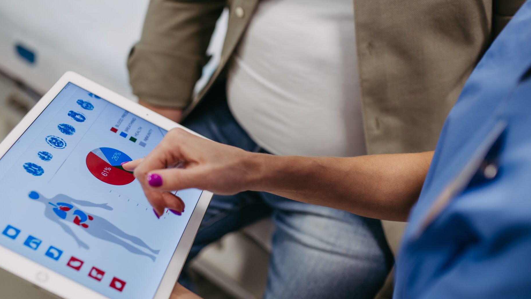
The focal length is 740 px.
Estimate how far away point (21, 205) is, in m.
0.658
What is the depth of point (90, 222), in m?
0.682
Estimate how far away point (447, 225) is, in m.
0.531
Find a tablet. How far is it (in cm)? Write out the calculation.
Pixel: (77, 207)
Edges: (4, 141), (170, 291)
Span in pixels = sqrt((170 - 4)^2 + (291 - 141)^2) = 224 px
Real span ≈ 20.5 cm
Distance = focal length * real span / span in pixels = 740 * 20.5 / 224 = 67.7 cm
